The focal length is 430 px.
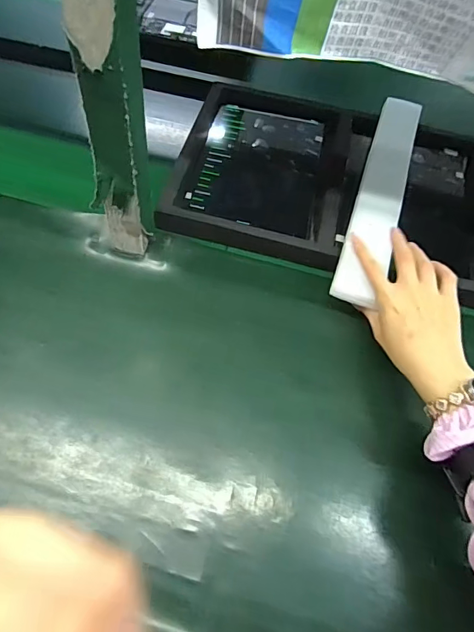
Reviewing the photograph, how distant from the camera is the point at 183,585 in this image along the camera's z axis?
0.391 metres

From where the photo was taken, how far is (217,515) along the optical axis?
0.419 meters

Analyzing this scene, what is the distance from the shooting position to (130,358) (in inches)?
19.11

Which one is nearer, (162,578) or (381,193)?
(162,578)

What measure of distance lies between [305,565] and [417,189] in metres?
0.490

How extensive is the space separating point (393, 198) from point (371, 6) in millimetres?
292

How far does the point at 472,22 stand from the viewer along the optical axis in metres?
0.285

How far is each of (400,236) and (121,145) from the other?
1.027ft

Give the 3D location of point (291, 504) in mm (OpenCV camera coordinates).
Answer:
(49, 174, 433)

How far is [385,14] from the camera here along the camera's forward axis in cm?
29.8

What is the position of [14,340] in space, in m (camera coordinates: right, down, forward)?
(-0.255, 0.027, 0.478)

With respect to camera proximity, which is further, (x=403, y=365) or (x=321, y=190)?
(x=321, y=190)

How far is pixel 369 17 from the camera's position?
0.301 meters

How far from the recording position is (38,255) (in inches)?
20.15

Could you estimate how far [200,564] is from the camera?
40.1 centimetres

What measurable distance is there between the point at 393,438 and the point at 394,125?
1.397 ft

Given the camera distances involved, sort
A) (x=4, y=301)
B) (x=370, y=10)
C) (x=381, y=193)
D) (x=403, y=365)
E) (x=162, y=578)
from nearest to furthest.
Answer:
(x=370, y=10), (x=162, y=578), (x=403, y=365), (x=4, y=301), (x=381, y=193)

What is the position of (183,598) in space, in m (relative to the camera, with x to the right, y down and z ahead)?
(-0.048, 0.236, 0.386)

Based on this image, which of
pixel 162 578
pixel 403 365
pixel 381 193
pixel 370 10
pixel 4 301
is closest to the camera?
pixel 370 10

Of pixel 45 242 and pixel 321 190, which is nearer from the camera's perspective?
pixel 45 242

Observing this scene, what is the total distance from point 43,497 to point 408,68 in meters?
0.480

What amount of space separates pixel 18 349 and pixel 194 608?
0.308 metres

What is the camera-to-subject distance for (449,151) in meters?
0.657
